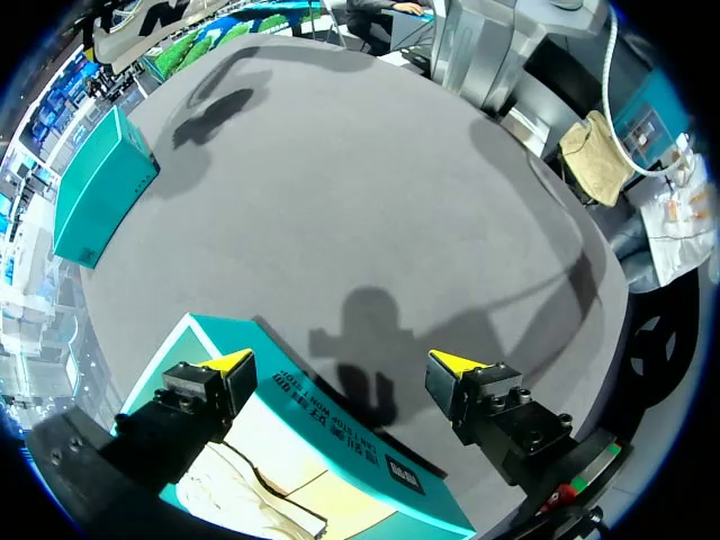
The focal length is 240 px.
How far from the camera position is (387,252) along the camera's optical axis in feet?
1.034

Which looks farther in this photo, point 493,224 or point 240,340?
point 493,224

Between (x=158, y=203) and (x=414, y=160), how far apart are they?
491 mm

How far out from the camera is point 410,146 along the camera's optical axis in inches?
14.18

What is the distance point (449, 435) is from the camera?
0.253m

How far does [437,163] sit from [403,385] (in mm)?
342

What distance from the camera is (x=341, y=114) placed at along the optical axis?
0.381m

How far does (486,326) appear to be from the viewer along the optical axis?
0.951 ft

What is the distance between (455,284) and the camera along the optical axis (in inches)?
11.99

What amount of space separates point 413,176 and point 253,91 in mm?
436

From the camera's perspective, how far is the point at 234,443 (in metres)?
0.241

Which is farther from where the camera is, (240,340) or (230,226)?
(230,226)

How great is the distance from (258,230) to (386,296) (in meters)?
0.203

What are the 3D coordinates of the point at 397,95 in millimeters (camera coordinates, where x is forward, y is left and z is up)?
(398, -95, 368)

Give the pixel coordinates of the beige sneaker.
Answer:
[242, 495]

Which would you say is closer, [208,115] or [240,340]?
[240,340]

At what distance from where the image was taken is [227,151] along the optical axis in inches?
14.35

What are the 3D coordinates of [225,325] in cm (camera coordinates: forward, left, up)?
(20.3, 12.3, -5.4)
